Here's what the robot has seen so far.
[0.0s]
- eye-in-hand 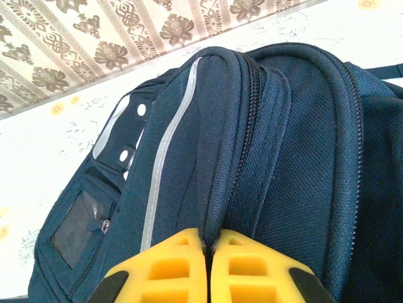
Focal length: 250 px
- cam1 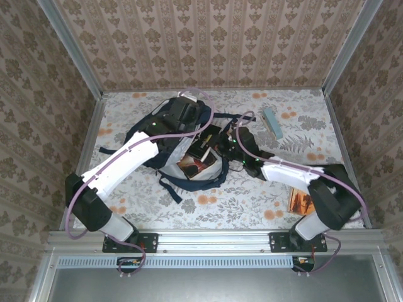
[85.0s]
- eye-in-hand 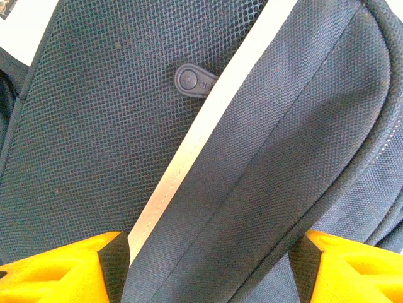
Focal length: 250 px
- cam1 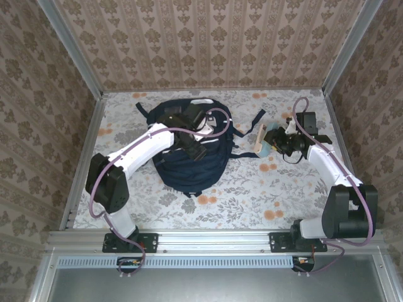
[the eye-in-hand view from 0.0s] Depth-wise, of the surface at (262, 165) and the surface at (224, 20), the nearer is the surface at (262, 165).
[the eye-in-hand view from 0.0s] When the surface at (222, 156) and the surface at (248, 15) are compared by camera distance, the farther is the surface at (248, 15).
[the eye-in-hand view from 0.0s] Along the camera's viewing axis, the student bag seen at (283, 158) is 97 millimeters out.
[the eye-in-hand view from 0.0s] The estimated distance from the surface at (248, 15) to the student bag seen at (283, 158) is 472 millimeters.
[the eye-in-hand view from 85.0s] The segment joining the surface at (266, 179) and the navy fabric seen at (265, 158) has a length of 9 millimeters.
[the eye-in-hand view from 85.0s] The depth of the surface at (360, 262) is 70 millimeters.
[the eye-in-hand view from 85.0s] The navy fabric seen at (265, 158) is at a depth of 102 millimeters.
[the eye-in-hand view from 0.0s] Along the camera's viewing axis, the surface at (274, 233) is 90 millimeters out.
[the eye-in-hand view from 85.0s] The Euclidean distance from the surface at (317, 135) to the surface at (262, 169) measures 25 millimeters.
